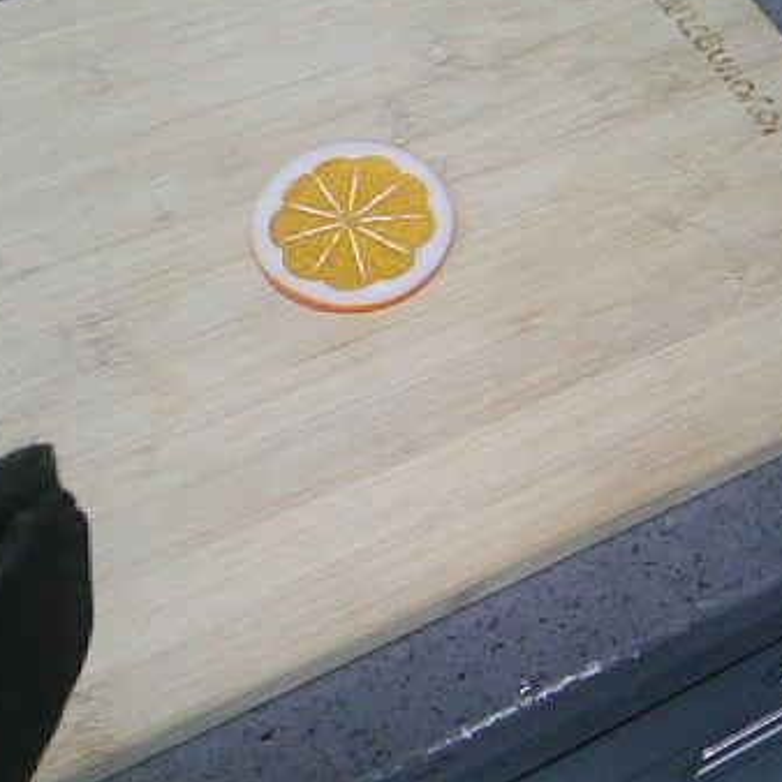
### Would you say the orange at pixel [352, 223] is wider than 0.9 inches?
yes

